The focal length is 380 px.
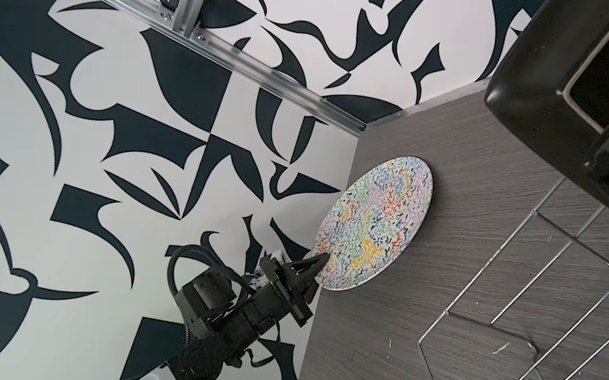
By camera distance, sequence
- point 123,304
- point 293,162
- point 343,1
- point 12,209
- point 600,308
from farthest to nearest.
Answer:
point 293,162, point 123,304, point 12,209, point 343,1, point 600,308

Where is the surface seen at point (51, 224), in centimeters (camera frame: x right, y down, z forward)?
(-38.1, 4.9, 66.3)

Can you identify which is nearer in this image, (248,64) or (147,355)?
(147,355)

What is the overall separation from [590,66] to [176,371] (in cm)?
54.1

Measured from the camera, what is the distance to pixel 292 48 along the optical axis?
0.70m

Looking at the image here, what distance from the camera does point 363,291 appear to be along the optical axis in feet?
2.09

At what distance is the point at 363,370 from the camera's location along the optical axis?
57.2 centimetres

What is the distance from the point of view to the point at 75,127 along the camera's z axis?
68.2 cm

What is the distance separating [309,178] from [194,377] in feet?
1.44

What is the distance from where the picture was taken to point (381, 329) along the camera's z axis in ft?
1.86

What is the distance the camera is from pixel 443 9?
0.48 m

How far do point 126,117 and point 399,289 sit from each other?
21.18 inches

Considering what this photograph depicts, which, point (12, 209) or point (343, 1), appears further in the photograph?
point (12, 209)

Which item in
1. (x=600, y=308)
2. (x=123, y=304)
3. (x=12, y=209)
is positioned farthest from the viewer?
(x=123, y=304)

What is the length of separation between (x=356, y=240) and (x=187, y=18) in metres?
0.45

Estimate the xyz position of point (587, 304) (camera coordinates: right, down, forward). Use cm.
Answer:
(26.8, 10.2, 31.5)

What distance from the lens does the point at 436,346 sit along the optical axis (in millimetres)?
461

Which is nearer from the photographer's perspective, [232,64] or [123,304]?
[123,304]

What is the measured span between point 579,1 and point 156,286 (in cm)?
71.5

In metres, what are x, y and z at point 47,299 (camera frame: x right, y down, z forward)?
(-0.382, 0.156, 0.656)

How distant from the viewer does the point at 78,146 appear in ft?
2.24

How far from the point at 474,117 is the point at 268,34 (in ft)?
1.27

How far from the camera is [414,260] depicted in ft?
1.79
